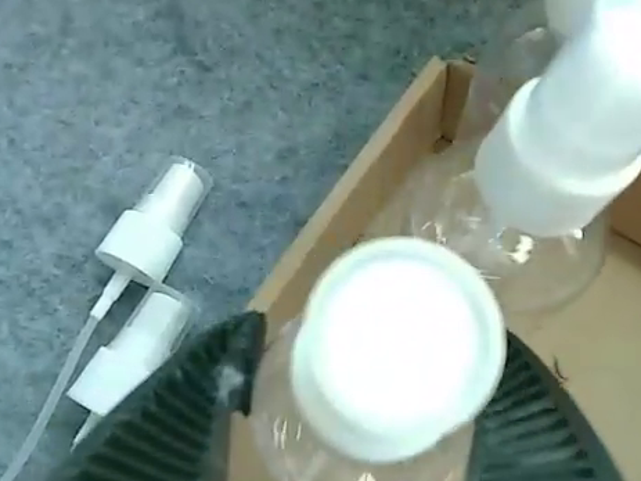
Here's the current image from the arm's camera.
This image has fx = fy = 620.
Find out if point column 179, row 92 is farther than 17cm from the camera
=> Yep.
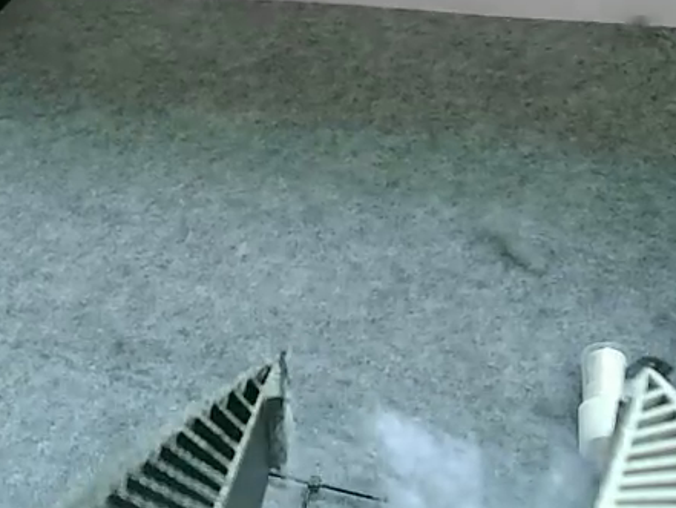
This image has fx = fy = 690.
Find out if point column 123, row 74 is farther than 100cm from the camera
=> Nope.
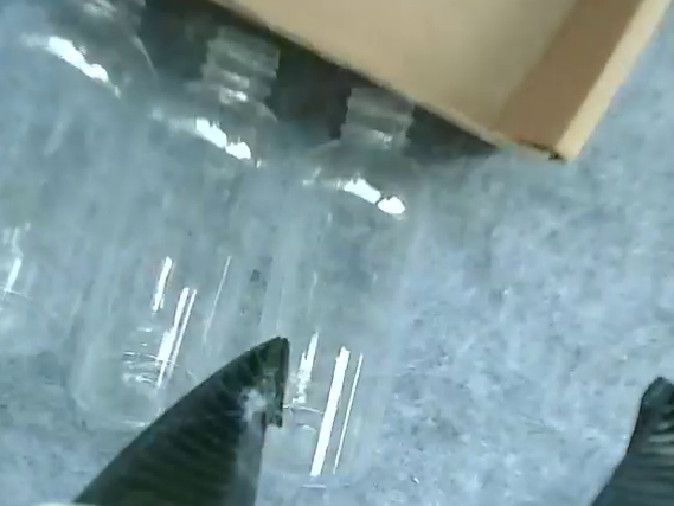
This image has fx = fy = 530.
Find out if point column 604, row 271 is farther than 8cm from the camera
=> Yep.
